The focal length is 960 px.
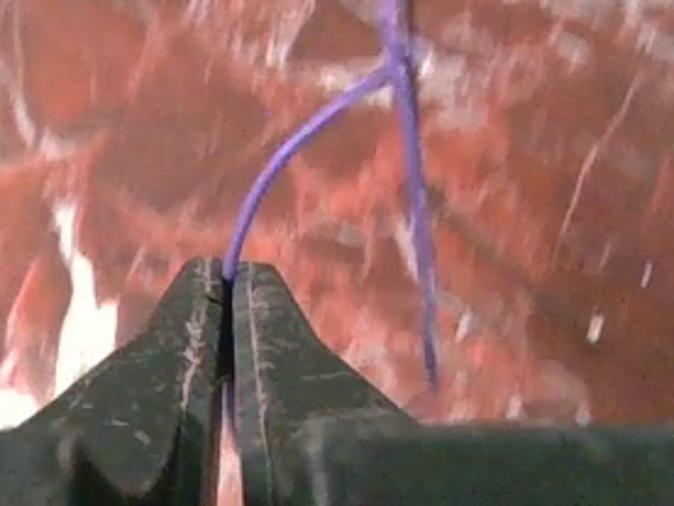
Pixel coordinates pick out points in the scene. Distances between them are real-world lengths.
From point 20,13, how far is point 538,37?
0.693 feet

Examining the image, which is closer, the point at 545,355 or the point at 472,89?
the point at 545,355

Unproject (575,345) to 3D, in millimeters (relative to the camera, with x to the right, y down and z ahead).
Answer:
(74, 29, 316)

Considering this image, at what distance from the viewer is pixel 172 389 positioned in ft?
0.293

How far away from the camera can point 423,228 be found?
335 mm

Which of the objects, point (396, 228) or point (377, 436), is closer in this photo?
point (377, 436)

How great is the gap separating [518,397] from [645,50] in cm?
13.4

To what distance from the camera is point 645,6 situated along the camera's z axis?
1.162 feet

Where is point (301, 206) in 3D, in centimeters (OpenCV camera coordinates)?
(-1.3, -1.7, 34.3)

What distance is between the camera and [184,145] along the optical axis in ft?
1.171

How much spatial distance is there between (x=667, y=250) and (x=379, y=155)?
10.0cm

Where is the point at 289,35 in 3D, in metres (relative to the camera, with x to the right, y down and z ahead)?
(-0.019, -0.085, 0.368)

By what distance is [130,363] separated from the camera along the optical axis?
0.317 feet

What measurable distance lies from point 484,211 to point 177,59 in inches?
5.26

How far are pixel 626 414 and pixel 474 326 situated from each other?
0.052 meters

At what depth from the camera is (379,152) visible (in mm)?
347

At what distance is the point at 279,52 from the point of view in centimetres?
36.6

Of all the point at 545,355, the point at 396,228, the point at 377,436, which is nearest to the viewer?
the point at 377,436

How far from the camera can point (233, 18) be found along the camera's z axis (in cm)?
37.4

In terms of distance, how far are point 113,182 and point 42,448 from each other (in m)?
0.329

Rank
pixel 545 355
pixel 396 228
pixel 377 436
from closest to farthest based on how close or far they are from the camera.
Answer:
pixel 377 436 → pixel 545 355 → pixel 396 228

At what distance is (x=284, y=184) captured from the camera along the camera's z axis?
1.137ft

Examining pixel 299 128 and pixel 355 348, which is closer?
pixel 355 348
